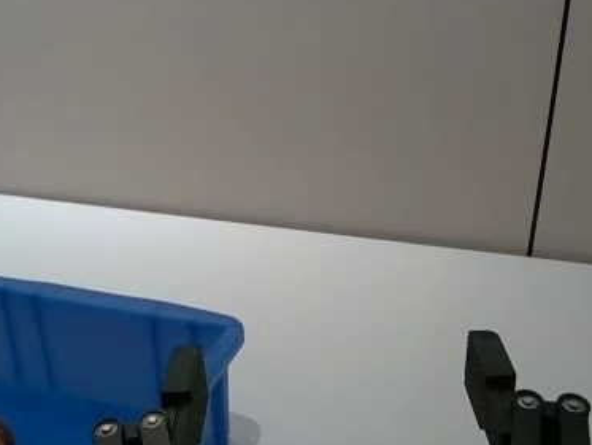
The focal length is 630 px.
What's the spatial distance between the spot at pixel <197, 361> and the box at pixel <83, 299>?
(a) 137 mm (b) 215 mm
b
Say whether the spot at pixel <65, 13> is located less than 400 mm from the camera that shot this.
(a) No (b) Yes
a
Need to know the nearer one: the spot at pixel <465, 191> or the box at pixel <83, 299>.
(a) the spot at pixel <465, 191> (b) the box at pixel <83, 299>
b
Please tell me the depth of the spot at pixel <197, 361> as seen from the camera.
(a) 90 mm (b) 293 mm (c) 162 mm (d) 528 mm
c
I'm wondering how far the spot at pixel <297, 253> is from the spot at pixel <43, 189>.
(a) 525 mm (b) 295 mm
b
